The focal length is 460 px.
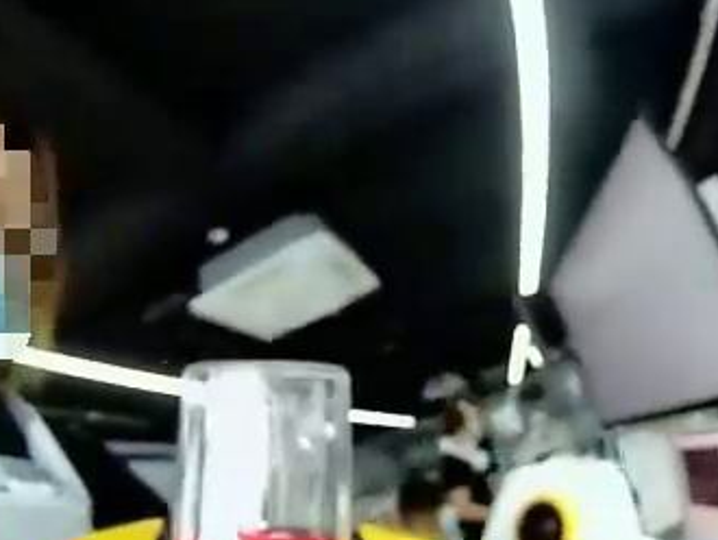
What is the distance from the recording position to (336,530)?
0.254ft

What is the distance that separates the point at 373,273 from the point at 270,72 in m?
1.470

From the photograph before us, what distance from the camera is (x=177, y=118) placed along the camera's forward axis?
1.903m

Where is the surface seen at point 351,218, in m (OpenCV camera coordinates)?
(-0.043, -0.327, 2.967)

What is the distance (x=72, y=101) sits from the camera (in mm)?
1587

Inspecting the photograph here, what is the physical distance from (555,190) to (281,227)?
217.0cm

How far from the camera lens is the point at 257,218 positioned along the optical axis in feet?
8.779

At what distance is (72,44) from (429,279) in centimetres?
314.6

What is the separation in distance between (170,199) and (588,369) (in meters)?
2.088

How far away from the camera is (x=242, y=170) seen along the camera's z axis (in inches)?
89.68

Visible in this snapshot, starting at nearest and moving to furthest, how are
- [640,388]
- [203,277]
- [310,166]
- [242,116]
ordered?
[640,388] → [242,116] → [310,166] → [203,277]

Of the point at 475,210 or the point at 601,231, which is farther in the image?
the point at 475,210

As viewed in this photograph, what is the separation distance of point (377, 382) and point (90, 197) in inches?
151.02

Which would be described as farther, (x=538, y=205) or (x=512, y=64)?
(x=538, y=205)

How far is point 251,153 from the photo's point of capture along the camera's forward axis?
221.7 centimetres

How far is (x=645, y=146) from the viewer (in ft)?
1.651

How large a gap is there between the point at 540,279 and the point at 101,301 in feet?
12.671

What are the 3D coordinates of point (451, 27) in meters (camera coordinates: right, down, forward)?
(0.490, -1.159, 1.982)

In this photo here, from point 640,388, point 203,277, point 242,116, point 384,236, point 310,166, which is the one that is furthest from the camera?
point 384,236

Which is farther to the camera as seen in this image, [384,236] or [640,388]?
[384,236]

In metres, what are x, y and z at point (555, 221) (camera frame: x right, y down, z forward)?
(1.677, -0.434, 3.654)

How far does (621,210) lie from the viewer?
62.6 centimetres

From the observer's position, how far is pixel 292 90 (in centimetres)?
203.6
